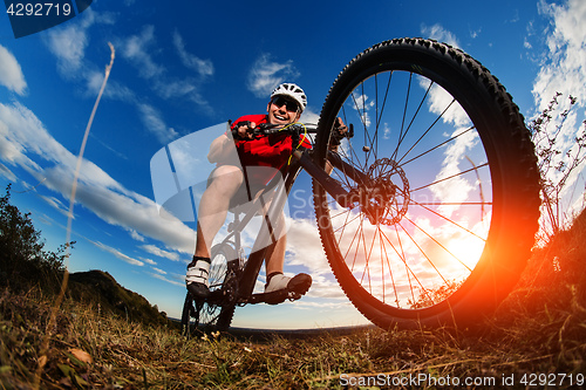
The white bicycle helmet lies at roughly 2.6 m from the camera.
The red cycling jersey lies at roughly 2.2 m from the camera.
The cyclist lies at roughly 2.2 m from the camera.
The spot at [447, 57] lies at roughly 1.2 m from the camera.
